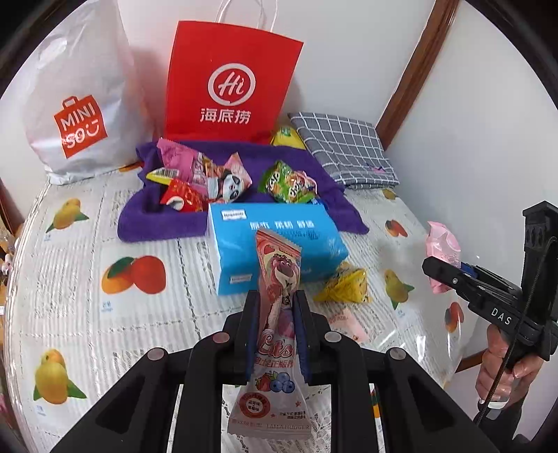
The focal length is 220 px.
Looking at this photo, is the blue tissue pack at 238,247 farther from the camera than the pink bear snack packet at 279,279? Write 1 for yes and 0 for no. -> 1
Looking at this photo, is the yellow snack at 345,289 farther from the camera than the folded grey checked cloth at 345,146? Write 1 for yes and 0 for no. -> 0
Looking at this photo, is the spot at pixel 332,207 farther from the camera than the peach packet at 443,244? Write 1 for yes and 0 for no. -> 1
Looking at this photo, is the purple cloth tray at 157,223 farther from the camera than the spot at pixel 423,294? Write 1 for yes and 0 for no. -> 0
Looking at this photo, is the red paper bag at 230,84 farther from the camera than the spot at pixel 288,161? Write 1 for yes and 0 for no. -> 0
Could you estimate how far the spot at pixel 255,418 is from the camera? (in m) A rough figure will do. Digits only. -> 0.07
